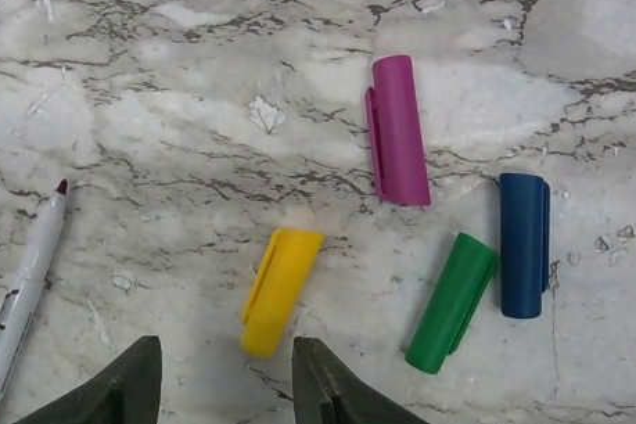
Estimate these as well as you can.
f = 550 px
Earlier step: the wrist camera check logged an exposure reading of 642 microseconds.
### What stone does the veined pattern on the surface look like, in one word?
Marble

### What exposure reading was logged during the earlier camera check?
642 microseconds

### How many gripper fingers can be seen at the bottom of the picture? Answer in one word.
Two

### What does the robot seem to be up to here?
It seems to be reaching down to pick up a yellow pen cap.

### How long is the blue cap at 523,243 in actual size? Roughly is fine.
About 4cm.

